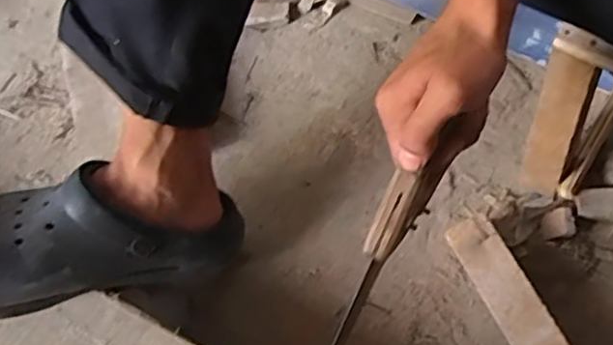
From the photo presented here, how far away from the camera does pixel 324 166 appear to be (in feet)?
2.420

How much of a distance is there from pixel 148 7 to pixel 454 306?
0.400 meters

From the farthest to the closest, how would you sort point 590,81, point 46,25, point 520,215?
1. point 46,25
2. point 520,215
3. point 590,81

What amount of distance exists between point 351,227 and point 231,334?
16.5cm

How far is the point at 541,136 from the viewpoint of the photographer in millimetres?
598

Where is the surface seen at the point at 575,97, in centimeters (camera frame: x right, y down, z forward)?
(23.9, -6.7, 54.4)

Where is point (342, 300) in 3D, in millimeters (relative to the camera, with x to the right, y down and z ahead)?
(40, 132, 666)

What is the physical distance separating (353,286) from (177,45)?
0.304 m

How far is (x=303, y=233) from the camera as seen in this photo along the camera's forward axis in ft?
2.309

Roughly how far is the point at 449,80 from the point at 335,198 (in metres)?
0.365

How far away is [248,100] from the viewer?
0.788 m

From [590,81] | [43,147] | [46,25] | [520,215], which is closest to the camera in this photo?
[590,81]

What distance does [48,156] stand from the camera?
2.619 feet

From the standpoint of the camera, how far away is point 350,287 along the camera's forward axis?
67.0 cm

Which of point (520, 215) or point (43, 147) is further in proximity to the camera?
point (43, 147)

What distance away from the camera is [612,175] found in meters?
0.648

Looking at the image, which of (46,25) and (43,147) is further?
(46,25)

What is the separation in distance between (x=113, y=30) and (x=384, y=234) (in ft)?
0.886

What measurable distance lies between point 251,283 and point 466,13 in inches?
15.63

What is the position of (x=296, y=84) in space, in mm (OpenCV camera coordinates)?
(-9, -106, 783)

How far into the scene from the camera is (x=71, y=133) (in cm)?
80.2

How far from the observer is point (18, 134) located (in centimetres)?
81.9
